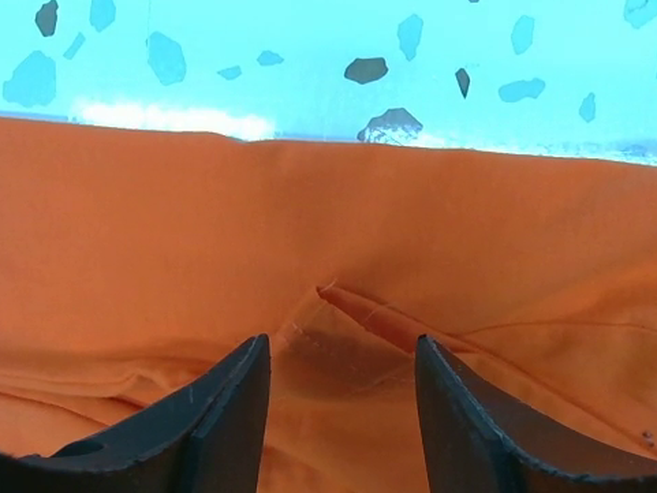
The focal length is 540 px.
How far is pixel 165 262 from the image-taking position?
191 mm

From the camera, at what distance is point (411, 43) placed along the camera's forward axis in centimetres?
17.6

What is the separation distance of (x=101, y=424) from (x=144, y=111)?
0.117m

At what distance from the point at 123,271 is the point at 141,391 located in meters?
0.044

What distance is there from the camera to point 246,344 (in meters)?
0.139

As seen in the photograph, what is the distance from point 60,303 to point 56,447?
0.193 feet

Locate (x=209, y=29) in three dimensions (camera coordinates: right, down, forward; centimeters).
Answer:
(-4.0, -7.3, 18.8)

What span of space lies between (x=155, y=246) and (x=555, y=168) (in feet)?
0.443

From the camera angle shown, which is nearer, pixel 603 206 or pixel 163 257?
pixel 603 206

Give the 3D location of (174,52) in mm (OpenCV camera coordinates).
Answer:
(-53, -66, 191)

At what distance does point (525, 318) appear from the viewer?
0.167m

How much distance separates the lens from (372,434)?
17.9 centimetres

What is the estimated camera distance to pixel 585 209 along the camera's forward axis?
158mm

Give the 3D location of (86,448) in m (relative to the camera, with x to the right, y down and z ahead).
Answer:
(-0.034, 0.028, 0.074)

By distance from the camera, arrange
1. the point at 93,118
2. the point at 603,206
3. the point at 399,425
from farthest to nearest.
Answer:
the point at 93,118 → the point at 399,425 → the point at 603,206

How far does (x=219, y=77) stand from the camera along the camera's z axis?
189 mm

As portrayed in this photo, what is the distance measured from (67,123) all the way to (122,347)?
83 millimetres

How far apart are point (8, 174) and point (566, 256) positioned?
198mm

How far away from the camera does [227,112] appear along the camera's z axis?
19.0 cm

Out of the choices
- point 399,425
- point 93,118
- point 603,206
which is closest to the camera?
point 603,206

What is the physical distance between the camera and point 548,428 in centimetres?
8.2

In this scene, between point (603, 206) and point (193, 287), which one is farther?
point (193, 287)
